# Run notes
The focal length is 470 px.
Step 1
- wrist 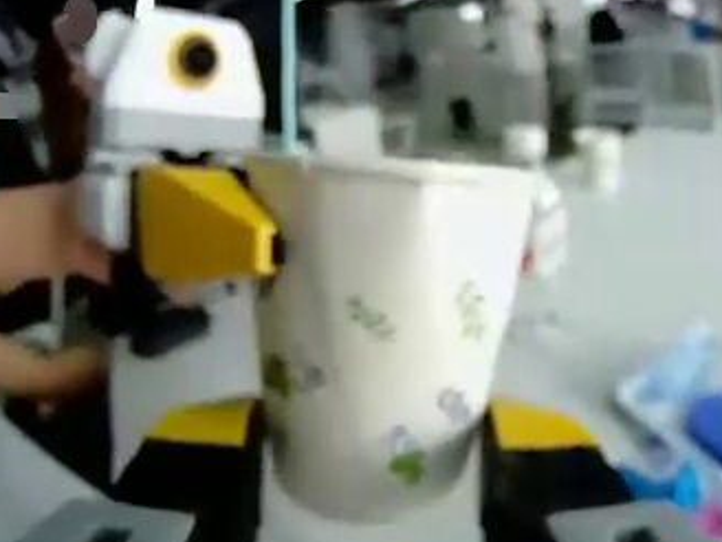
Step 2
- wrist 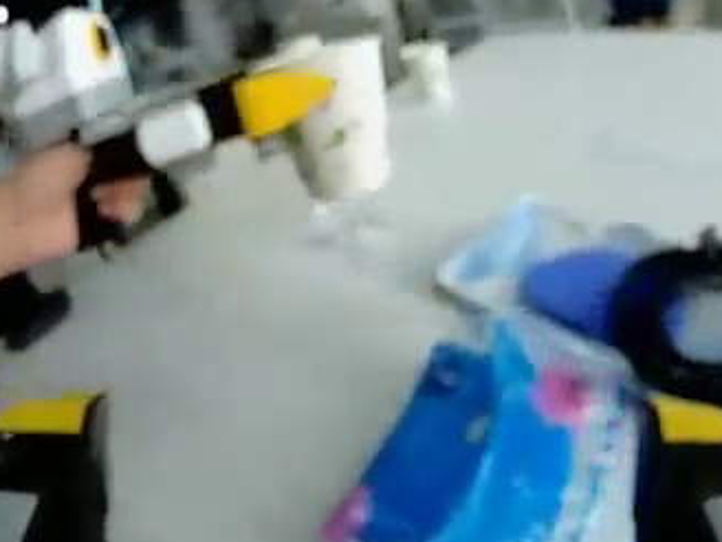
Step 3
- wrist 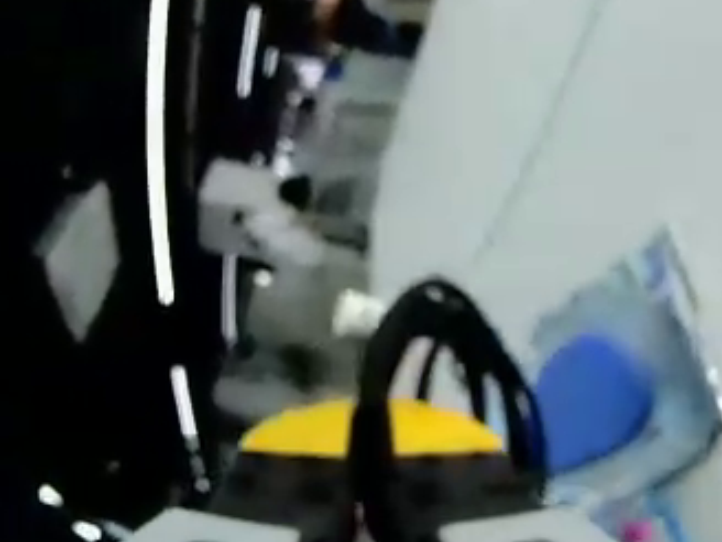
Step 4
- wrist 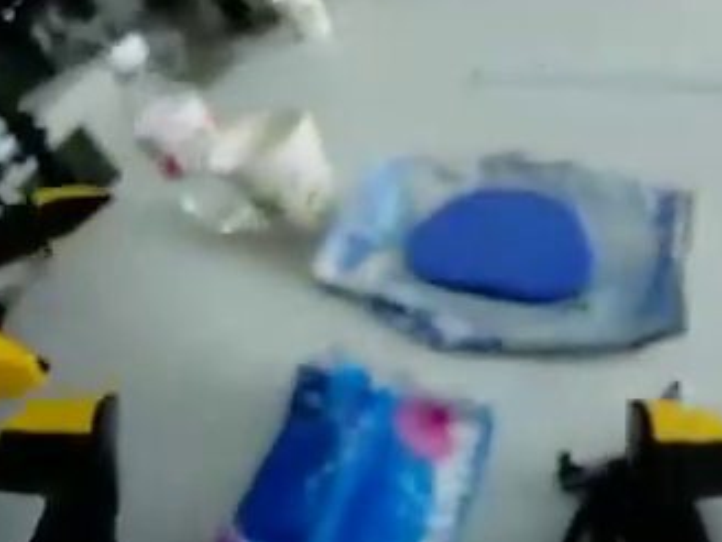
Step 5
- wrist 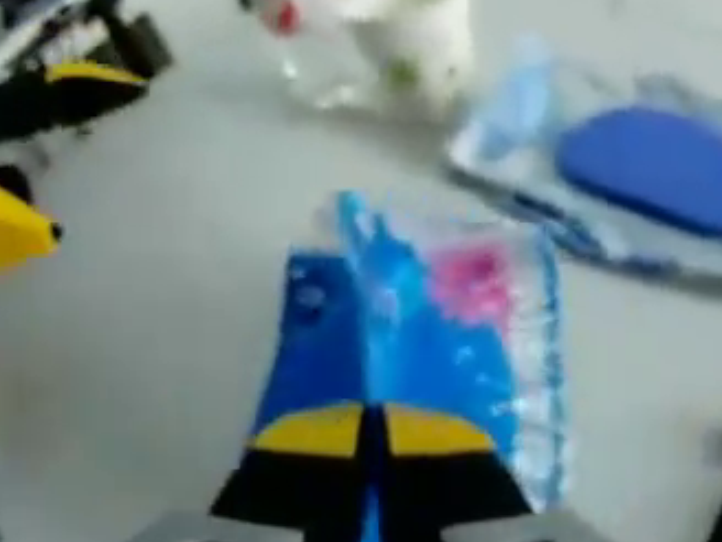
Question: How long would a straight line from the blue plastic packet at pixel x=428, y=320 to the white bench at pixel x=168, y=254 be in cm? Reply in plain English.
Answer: As the crow flies, the blue plastic packet at pixel x=428, y=320 to the white bench at pixel x=168, y=254 is 20.4 centimetres.

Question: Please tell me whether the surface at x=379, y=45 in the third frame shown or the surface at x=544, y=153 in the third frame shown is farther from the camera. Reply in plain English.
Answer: Between the surface at x=544, y=153 in the third frame shown and the surface at x=379, y=45 in the third frame shown, the one that lies farther from the camera is the surface at x=379, y=45 in the third frame shown.

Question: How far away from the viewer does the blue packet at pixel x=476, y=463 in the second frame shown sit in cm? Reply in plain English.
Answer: The z-distance from the camera to the blue packet at pixel x=476, y=463 in the second frame shown is 17.5 centimetres.

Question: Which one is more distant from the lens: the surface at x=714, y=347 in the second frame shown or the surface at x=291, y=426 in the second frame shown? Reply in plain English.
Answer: Measured from the camera, the farther of the surface at x=714, y=347 in the second frame shown and the surface at x=291, y=426 in the second frame shown is the surface at x=291, y=426 in the second frame shown.

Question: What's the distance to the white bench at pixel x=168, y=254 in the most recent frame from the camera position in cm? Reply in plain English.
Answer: Along the camera's viewing axis, the white bench at pixel x=168, y=254 in the most recent frame is 27.8 centimetres out.

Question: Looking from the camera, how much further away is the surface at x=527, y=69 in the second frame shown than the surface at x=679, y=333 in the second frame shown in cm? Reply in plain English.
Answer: Seen from the camera, the surface at x=527, y=69 in the second frame shown lies further off than the surface at x=679, y=333 in the second frame shown by about 49.0 centimetres.

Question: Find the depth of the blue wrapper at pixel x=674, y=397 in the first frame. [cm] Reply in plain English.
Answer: Measured from the camera, the blue wrapper at pixel x=674, y=397 in the first frame is 26.6 centimetres away.

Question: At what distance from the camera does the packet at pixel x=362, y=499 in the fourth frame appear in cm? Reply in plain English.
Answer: The distance between the camera and the packet at pixel x=362, y=499 in the fourth frame comes out to 18.0 centimetres.

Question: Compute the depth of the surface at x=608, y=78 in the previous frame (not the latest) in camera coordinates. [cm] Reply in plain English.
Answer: The image puts the surface at x=608, y=78 in the previous frame (not the latest) at a depth of 31.4 centimetres.

